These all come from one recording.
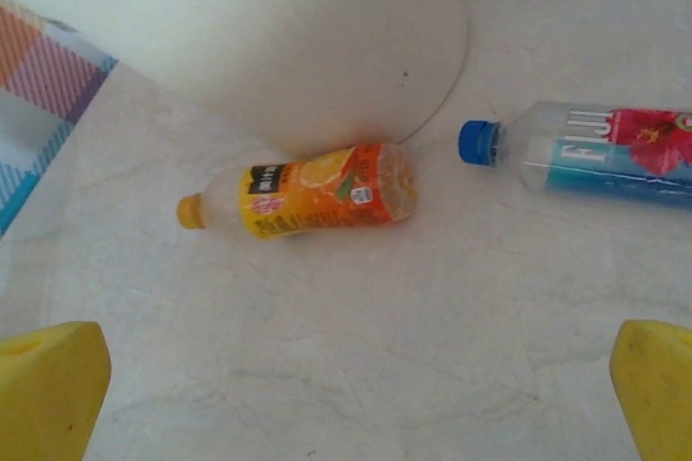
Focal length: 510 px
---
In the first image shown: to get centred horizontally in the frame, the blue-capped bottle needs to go left.
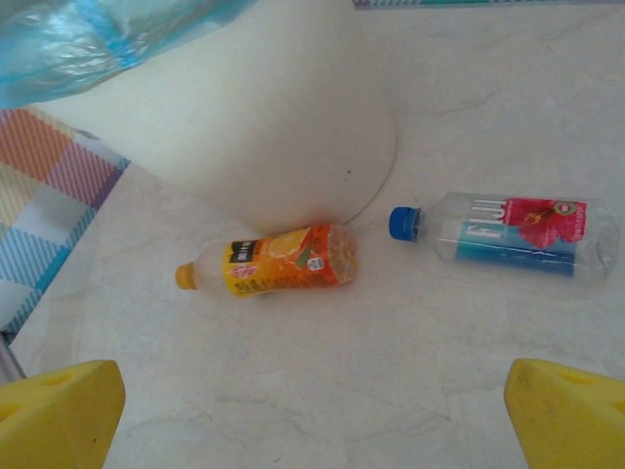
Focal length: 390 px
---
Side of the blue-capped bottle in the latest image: right.
